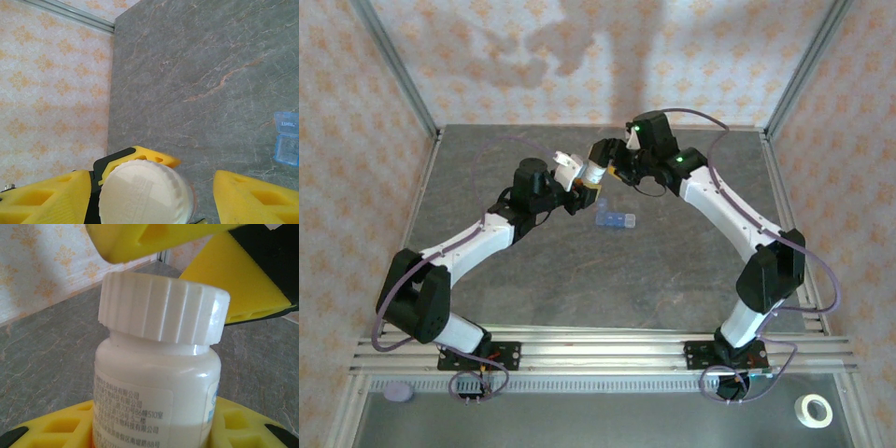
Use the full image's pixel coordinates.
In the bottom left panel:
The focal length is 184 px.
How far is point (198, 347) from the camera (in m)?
0.060
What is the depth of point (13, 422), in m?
0.272
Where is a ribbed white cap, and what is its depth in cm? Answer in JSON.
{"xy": [163, 305], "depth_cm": 5.2}
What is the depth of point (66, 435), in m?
0.060
